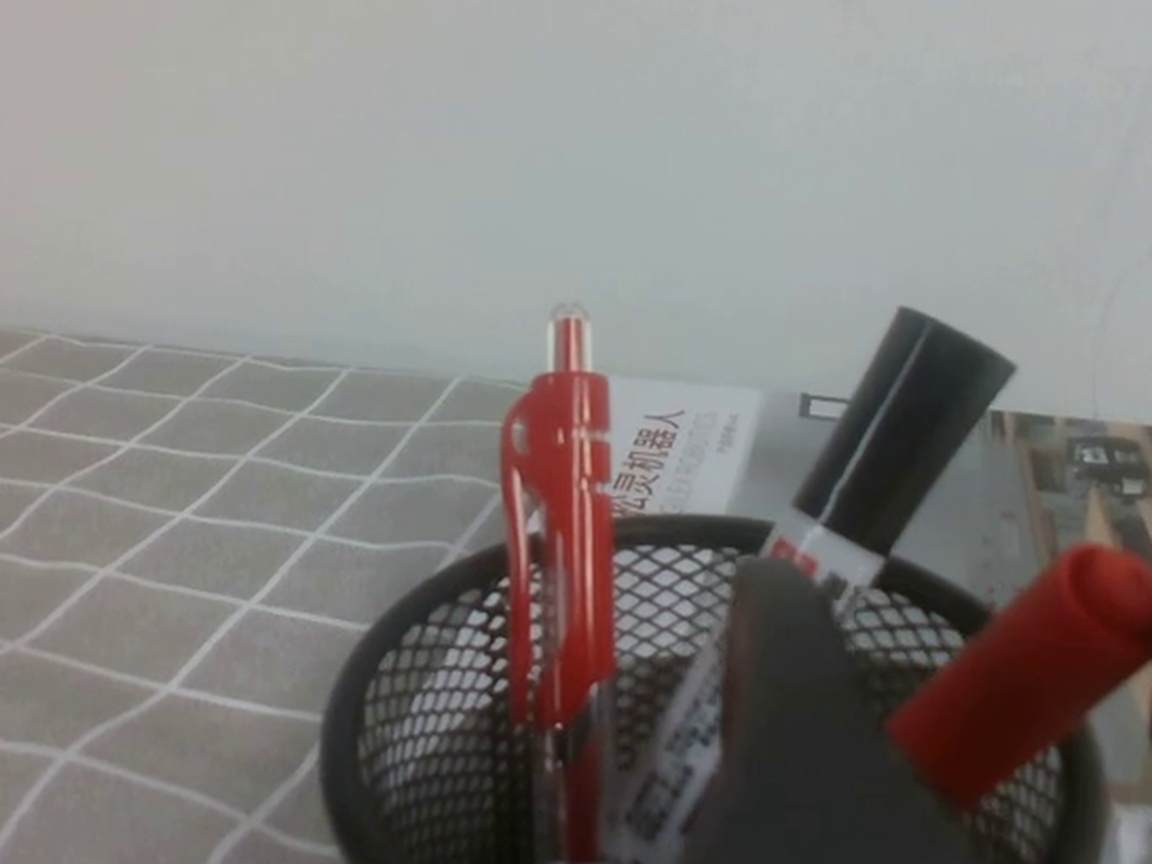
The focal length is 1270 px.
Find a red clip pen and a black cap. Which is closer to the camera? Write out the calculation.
Red clip pen: pixel (554, 432), depth ≈ 18.7 cm
Black cap: pixel (931, 383), depth ≈ 16.6 cm
Depths: 16.6 < 18.7
Closer: black cap
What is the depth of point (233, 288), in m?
0.540
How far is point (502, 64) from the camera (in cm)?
45.3
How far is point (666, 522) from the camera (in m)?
0.198
